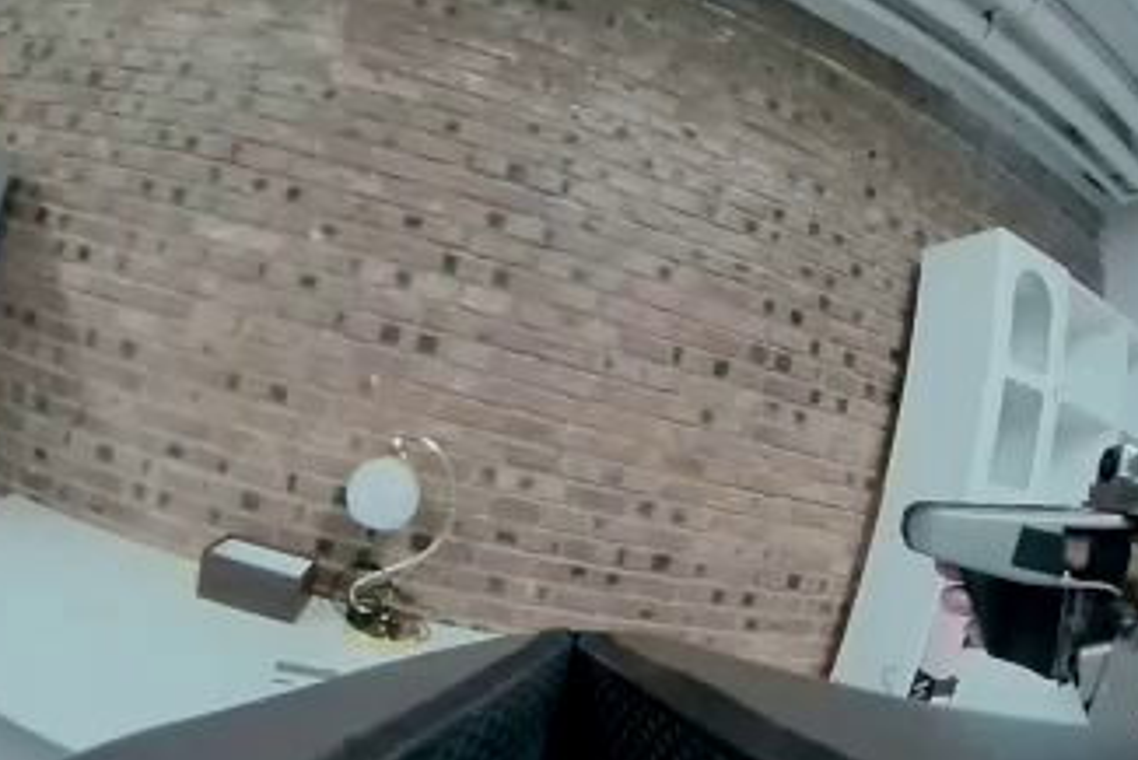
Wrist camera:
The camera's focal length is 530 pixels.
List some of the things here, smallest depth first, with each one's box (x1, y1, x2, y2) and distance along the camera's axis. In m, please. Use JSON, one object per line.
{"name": "brown box", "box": [196, 536, 315, 623], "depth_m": 0.843}
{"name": "desk lamp", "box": [343, 434, 455, 641], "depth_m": 0.895}
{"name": "white shelf", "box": [984, 375, 1043, 494], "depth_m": 1.088}
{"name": "white shelf", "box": [1008, 266, 1054, 378], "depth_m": 1.108}

